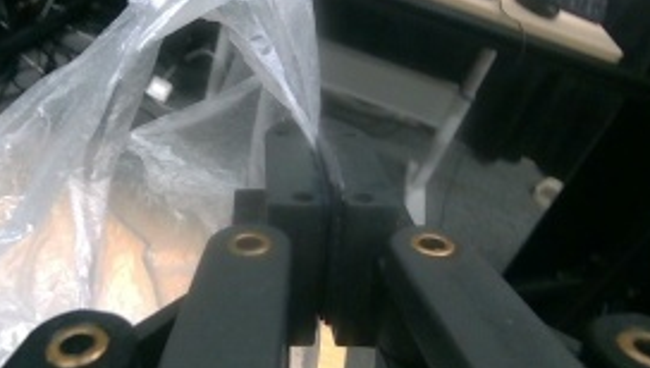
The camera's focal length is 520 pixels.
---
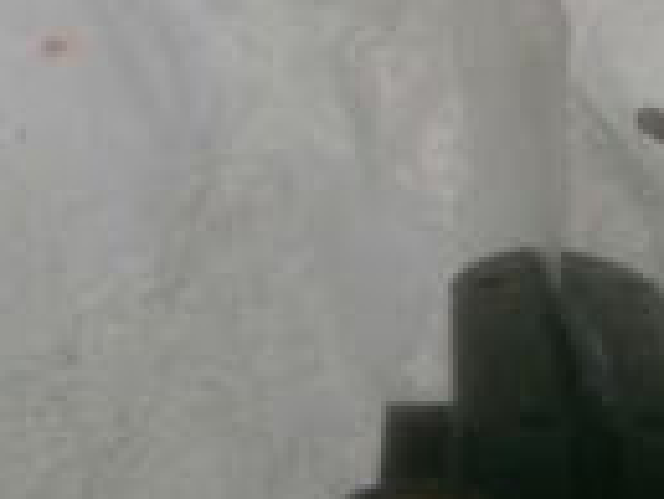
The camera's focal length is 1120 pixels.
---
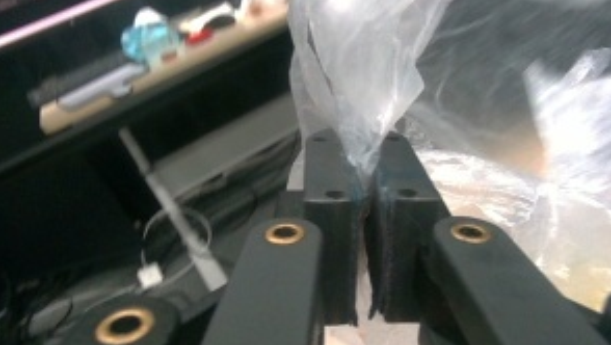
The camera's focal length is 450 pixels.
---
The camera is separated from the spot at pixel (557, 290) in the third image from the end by 1.17 m.
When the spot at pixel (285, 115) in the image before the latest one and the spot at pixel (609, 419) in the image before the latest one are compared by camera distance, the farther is the spot at pixel (285, 115) in the image before the latest one.
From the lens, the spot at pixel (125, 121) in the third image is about 0.92 m away.
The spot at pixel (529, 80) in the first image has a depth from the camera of 1.84 m.
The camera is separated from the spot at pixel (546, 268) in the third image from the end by 1.20 m.
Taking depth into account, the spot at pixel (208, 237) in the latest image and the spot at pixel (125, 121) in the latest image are 0.82 m apart.
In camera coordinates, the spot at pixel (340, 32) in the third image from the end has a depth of 1.57 m.
